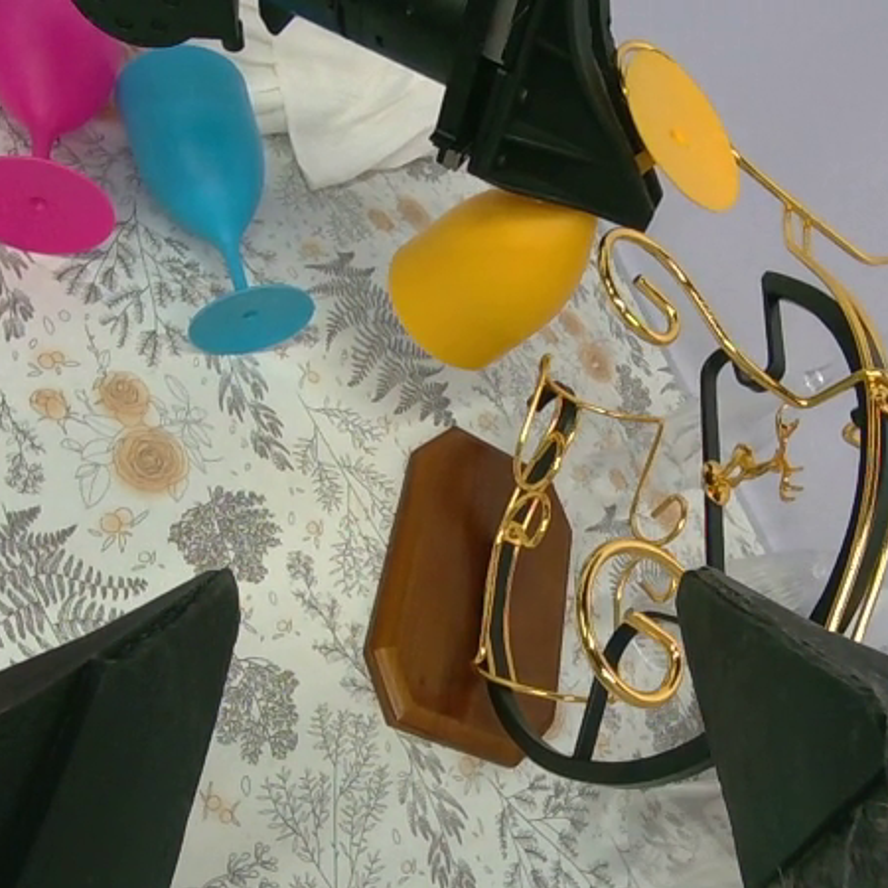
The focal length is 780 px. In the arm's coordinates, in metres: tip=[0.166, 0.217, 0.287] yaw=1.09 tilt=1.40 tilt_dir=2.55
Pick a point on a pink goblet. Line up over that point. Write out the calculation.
Pink goblet: at (50, 68)
Where the gripper would land: (136, 761)
Gap right in the image ≈ -0.125 m
Gap up in the image ≈ 0.341 m
Image right, in the arm's axes = (cos(yaw), sin(yaw)) = (cos(1.09), sin(1.09)) = (0.462, 0.887)
Image up, in the arm's axes = (-sin(yaw), cos(yaw)) = (-0.887, 0.462)
Move = gap right * image right + gap up * image up = -0.125 * (0.462, 0.887) + 0.341 * (-0.887, 0.462) = (-0.360, 0.047) m
Goal = tip + move = (0.166, 0.217) + (-0.360, 0.047) = (-0.194, 0.264) m
Distance to move = sqrt((-0.360)^2 + 0.047^2) = 0.363 m
Lined up before moving (within 0.02 m)? 0.363 >= 0.02, so no
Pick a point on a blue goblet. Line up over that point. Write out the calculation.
Blue goblet: at (186, 109)
Where the gripper would land: (136, 761)
Gap right in the image ≈ -0.054 m (as if seen from straight overhead; perspective puts the point's pixel right of the landing spot)
Gap up in the image ≈ 0.348 m
Image right, in the arm's axes = (cos(yaw), sin(yaw)) = (cos(1.09), sin(1.09)) = (0.462, 0.887)
Image up, in the arm's axes = (-sin(yaw), cos(yaw)) = (-0.887, 0.462)
Move = gap right * image right + gap up * image up = -0.054 * (0.462, 0.887) + 0.348 * (-0.887, 0.462) = (-0.334, 0.113) m
Goal = tip + move = (0.166, 0.217) + (-0.334, 0.113) = (-0.168, 0.330) m
Distance to move = sqrt((-0.334)^2 + 0.113^2) = 0.353 m
Lined up before moving (within 0.02 m)? 0.353 >= 0.02, so no
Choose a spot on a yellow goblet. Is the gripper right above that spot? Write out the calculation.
Yellow goblet: at (480, 281)
Where the gripper would land: (136, 761)
Gap right in the image ≈ 0.088 m
Gap up in the image ≈ 0.213 m
Image right, in the arm's axes = (cos(yaw), sin(yaw)) = (cos(1.09), sin(1.09)) = (0.462, 0.887)
Image up, in the arm's axes = (-sin(yaw), cos(yaw)) = (-0.887, 0.462)
Move = gap right * image right + gap up * image up = 0.088 * (0.462, 0.887) + 0.213 * (-0.887, 0.462) = (-0.148, 0.176) m
Goal = tip + move = (0.166, 0.217) + (-0.148, 0.176) = (0.018, 0.393) m
Distance to move = sqrt((-0.148)^2 + 0.176^2) = 0.230 m
Lined up (within 0.02 m)? 0.230 >= 0.02, so no
